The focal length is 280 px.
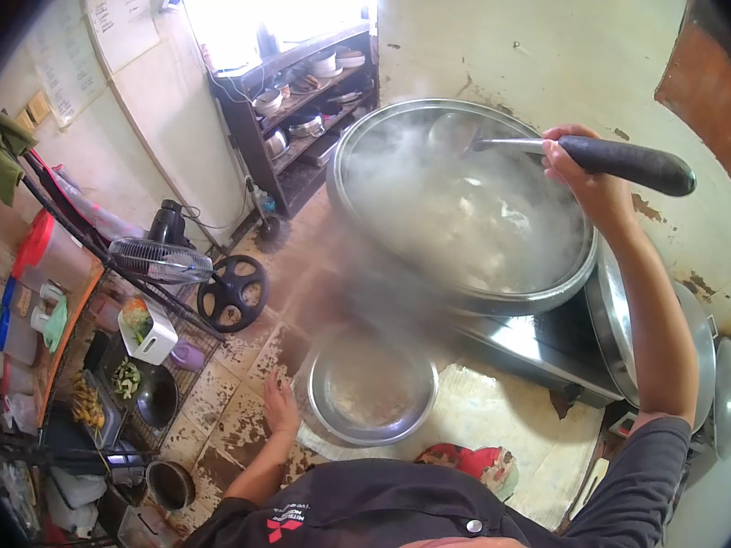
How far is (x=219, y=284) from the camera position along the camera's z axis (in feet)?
5.05

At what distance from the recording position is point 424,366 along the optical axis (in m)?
0.56

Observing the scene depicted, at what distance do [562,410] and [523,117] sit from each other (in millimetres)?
688

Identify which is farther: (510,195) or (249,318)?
(249,318)

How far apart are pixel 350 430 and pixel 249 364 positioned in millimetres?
1115

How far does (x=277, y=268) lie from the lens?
181.3 centimetres

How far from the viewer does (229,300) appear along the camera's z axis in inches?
60.48

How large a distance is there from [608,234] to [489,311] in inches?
6.77

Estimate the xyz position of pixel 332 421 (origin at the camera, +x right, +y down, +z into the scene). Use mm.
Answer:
(-68, 288, 498)

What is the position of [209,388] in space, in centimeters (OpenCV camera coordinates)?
(-89.9, 63.9, 133.2)

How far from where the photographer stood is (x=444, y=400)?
532 millimetres

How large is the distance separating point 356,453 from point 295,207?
161.9 cm

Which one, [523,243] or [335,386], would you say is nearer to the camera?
[523,243]

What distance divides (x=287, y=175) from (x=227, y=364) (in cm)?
131.2

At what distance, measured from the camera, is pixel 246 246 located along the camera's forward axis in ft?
5.90

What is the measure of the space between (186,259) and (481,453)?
4.266 feet

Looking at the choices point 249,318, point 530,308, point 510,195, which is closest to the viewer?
point 530,308

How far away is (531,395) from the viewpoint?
20.35 inches

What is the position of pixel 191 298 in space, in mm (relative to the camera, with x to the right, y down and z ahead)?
(-1163, 153, 1618)

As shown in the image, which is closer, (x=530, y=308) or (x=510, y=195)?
(x=530, y=308)

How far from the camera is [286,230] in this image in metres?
1.86

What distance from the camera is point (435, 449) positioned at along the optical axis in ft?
1.58

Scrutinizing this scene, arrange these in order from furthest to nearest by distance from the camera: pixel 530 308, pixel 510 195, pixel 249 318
pixel 249 318, pixel 510 195, pixel 530 308
